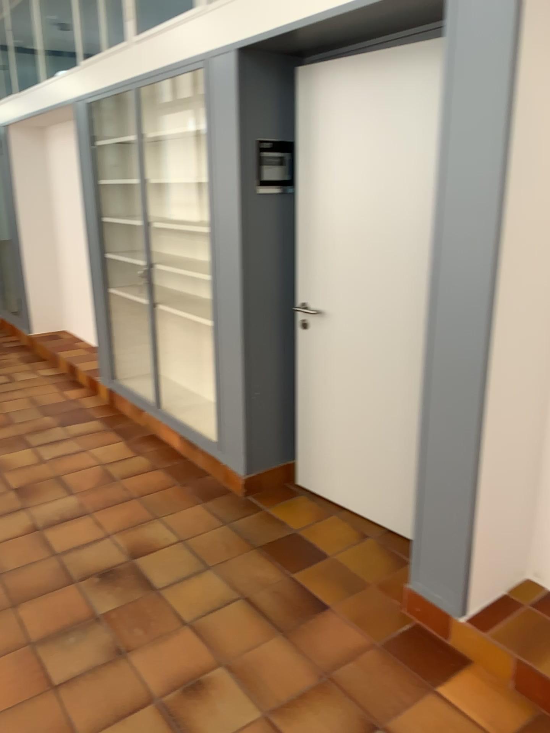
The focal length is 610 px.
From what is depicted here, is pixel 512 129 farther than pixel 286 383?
No

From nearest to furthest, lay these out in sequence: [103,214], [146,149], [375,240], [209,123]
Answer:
[375,240] < [209,123] < [146,149] < [103,214]

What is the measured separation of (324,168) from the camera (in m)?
2.73

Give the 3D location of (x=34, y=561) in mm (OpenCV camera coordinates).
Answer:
(-1047, 887, 2652)

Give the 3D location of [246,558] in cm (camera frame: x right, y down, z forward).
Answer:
(-12, 88, 268)

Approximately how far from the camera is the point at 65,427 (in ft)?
13.6

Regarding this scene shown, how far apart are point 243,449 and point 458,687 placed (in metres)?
1.58

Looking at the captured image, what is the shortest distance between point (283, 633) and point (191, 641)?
13.1 inches

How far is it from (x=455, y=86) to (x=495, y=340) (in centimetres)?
79

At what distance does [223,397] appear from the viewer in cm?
319

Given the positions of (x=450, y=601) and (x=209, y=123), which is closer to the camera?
(x=450, y=601)

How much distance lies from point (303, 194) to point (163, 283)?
171 cm

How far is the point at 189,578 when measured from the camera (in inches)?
99.8

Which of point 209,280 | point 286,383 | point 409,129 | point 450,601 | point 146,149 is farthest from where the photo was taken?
point 146,149

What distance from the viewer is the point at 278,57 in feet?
8.88

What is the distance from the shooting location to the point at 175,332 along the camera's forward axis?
4.23 m

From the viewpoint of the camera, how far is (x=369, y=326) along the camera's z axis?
271 cm

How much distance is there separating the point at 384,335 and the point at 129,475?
170cm

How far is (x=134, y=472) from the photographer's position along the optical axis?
3477 millimetres

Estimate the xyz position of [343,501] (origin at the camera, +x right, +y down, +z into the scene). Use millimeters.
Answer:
(351, 717, 3049)

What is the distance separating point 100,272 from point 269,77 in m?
2.28

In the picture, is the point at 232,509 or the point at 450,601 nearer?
the point at 450,601

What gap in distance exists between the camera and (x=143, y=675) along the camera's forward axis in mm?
2029
